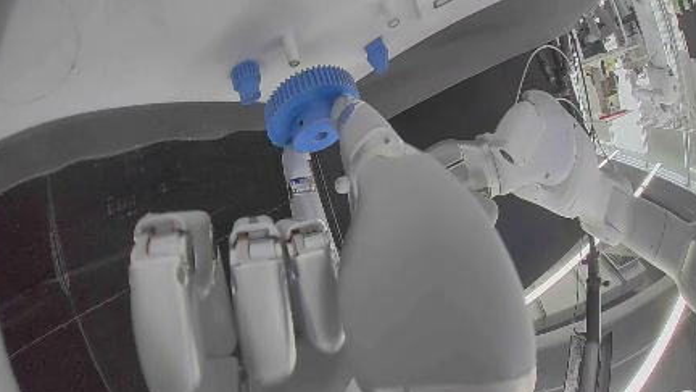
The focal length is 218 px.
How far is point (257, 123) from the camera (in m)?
0.26
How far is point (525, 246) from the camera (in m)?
0.94
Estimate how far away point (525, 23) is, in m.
0.26
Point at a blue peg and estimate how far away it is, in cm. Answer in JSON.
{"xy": [245, 79], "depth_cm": 13.5}
